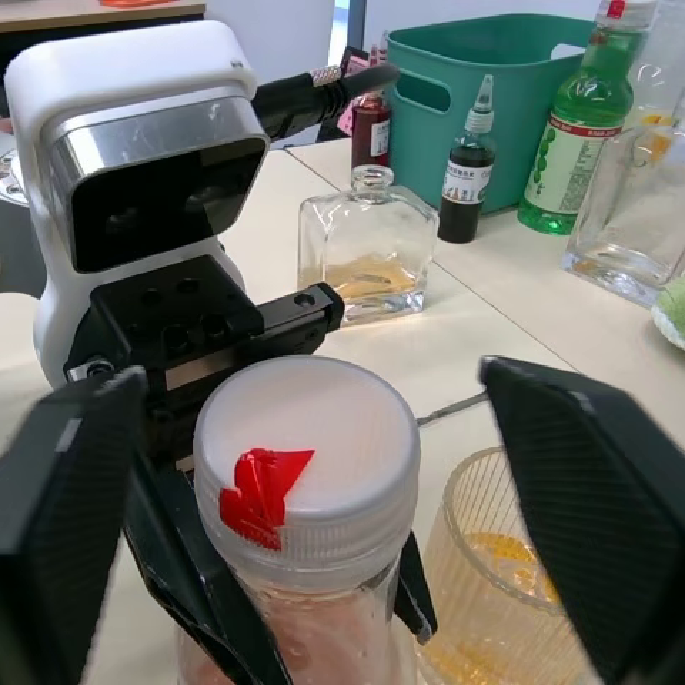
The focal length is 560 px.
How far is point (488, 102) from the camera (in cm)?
46.1
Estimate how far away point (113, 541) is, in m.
0.081
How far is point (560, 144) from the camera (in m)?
0.501
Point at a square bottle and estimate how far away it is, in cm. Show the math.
Pixel: (367, 260)
Endpoints: (365, 323), (370, 165)
Span in the image = √((370 - 365)² + (323 - 165)²) = 158 px
Real span ≈ 11.7 cm
Depth = focal length · real span / span in the image = 560 · 11.7 / 158 = 41.5 cm
